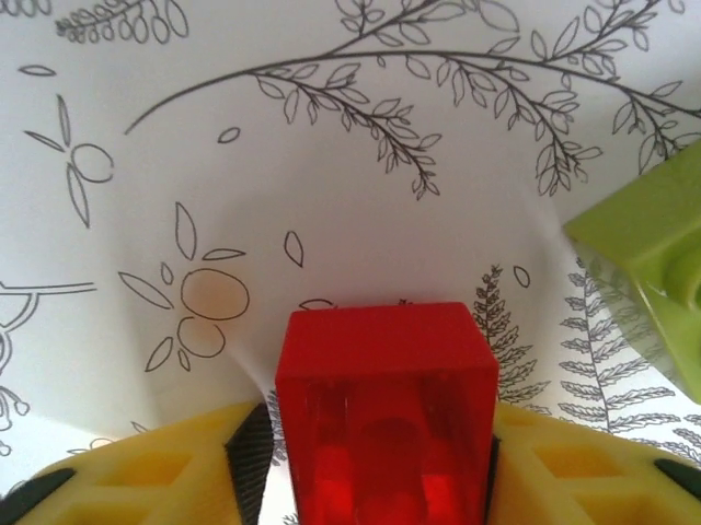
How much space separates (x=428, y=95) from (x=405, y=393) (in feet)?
0.152

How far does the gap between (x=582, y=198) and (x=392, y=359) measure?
45 millimetres

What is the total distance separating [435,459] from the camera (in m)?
0.067

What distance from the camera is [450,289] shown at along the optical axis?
8.1cm

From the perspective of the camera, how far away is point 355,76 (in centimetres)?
6.7

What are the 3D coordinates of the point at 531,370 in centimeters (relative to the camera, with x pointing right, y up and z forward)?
(3.7, -2.2, 8.9)

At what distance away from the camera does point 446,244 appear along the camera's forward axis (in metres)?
0.078

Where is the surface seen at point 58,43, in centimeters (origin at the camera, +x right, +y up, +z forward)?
(-4.5, 3.3, 6.4)

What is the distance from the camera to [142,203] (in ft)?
0.241

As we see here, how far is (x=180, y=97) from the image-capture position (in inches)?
2.65

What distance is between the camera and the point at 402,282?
0.080 m

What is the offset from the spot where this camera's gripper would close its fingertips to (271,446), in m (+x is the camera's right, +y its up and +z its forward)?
(-0.020, -0.007, 0.001)

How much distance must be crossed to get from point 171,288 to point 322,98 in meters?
0.044

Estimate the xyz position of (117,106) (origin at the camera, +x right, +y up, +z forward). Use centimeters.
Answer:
(-3.8, 2.5, 6.8)

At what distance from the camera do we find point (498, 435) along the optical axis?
0.234ft

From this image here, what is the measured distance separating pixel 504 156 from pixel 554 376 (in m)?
0.049

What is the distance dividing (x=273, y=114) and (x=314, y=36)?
0.044ft

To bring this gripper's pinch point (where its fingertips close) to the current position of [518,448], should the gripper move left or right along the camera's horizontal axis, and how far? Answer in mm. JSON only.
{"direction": "right", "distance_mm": 24}

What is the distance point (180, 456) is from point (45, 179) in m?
0.052

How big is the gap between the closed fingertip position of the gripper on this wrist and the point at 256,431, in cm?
2.3

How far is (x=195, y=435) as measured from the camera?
73 mm
